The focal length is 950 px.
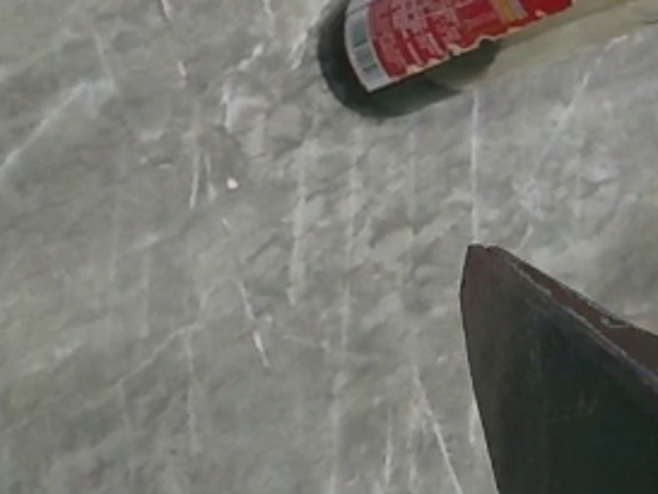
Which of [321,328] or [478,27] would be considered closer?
[478,27]

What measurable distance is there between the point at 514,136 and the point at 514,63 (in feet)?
0.455

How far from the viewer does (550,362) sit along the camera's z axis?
11.5 cm

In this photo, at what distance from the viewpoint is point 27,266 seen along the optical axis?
0.365 metres

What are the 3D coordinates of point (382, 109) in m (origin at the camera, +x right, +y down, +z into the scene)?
(0.025, -0.066, 0.450)

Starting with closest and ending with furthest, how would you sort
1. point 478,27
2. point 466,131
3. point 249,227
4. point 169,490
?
1. point 478,27
2. point 169,490
3. point 249,227
4. point 466,131

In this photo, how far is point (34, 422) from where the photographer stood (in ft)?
1.184

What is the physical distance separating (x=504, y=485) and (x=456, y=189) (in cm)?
36.4

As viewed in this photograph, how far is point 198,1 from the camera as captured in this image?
41.9 cm

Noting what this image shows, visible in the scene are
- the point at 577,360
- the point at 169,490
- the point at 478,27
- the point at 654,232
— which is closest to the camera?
the point at 577,360

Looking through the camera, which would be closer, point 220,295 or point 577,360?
point 577,360

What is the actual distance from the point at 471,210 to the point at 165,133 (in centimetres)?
17.1

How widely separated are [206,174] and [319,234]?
63 millimetres

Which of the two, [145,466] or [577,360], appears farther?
[145,466]

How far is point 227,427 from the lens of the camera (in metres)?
0.405

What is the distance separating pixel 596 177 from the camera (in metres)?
0.548

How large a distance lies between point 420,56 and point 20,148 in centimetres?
17.0

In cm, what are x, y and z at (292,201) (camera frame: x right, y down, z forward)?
(-1.7, -2.1, 43.6)

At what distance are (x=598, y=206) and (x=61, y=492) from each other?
332mm

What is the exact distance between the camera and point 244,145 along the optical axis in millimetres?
424

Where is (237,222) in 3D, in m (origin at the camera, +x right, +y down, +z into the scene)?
(-0.041, -0.011, 0.419)

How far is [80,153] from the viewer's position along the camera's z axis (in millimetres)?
381

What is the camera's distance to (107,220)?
1.262 feet
